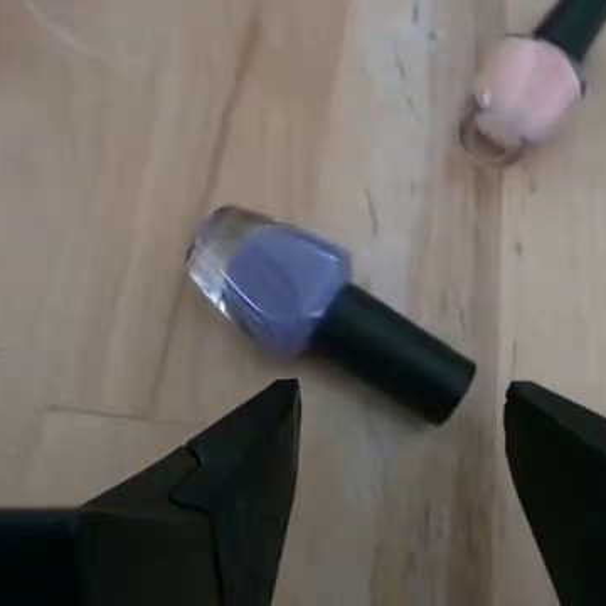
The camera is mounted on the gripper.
the black cap at (367, 337) width ... 1.5 cm
the pale pink nail polish bottle at (529, 83) camera range ... 13.7 cm
the black cap at (367, 337) max extent ... 3.3 cm
depth of the purple nail polish bottle at (270, 271) ... 11.3 cm
